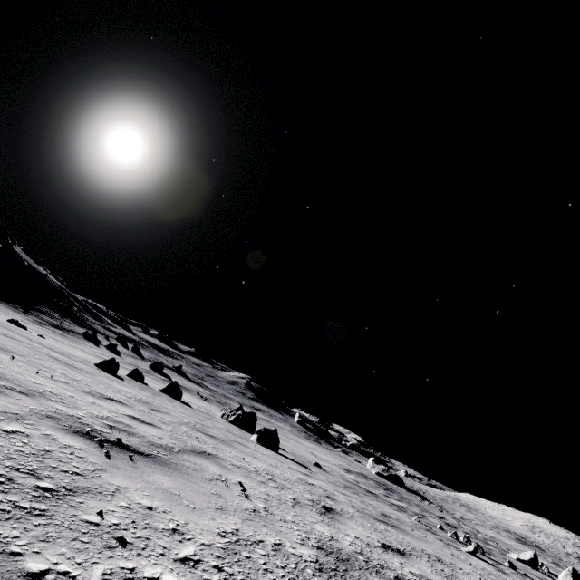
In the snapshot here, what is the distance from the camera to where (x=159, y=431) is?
443cm

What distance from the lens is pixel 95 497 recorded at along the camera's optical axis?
1.73 metres

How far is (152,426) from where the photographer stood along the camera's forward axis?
4.61 metres

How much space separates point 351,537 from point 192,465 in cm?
213

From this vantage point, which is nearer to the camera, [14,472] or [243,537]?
[14,472]

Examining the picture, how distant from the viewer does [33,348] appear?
23.2 ft

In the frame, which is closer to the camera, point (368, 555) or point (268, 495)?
point (368, 555)

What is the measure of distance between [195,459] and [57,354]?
7.23 meters

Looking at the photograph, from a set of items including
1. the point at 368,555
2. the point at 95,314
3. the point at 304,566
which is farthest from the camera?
the point at 95,314

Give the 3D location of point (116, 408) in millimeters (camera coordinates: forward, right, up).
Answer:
(4668, -2793, -1904)

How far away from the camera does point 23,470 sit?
166 centimetres

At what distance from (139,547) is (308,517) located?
275 centimetres

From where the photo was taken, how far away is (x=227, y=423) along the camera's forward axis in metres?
15.8

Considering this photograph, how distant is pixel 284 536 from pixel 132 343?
196 ft

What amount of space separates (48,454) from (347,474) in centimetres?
2593

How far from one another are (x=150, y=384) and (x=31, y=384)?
18231 millimetres

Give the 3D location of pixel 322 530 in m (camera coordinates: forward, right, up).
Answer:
(3.28, 0.36, -2.72)

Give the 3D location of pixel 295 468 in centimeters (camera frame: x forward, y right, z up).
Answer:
(866, 18, -532)

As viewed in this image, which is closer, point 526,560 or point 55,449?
point 55,449

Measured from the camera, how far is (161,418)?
5816mm

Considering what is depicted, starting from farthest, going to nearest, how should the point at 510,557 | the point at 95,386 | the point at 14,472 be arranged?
the point at 510,557 > the point at 95,386 > the point at 14,472

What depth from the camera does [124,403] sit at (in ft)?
17.8

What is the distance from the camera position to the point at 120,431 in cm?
343
